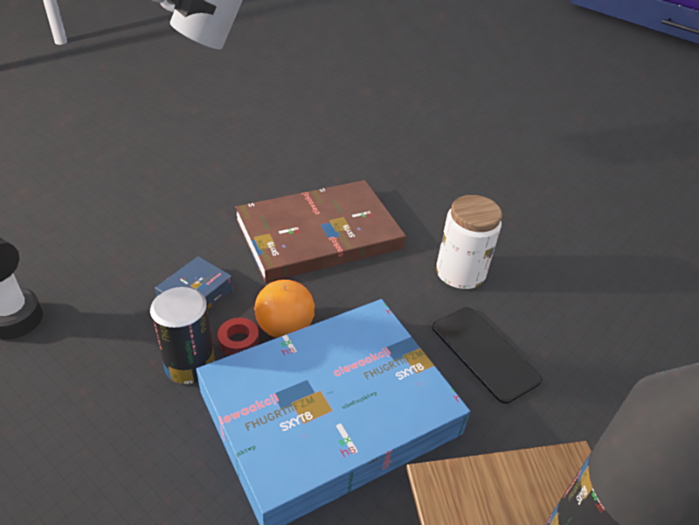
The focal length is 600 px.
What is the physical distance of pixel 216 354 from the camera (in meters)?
0.833

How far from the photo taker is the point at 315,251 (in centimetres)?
95.8

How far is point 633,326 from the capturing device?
0.918 metres

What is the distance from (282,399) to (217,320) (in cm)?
20.6

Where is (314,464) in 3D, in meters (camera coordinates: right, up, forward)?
(-0.039, -0.222, 0.666)

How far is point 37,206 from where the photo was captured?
1041 mm

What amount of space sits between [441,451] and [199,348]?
0.326m

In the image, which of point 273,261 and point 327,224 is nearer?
point 273,261

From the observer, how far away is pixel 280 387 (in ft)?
2.419

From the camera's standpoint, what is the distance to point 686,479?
360 millimetres

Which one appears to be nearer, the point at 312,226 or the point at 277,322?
the point at 277,322

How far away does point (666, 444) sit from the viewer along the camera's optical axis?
14.42 inches

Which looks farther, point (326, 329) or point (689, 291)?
point (689, 291)

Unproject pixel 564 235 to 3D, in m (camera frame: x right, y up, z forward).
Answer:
(0.379, 0.047, 1.068)

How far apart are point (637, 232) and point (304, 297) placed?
0.644m

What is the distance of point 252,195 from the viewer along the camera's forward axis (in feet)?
3.605

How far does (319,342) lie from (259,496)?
8.55 inches
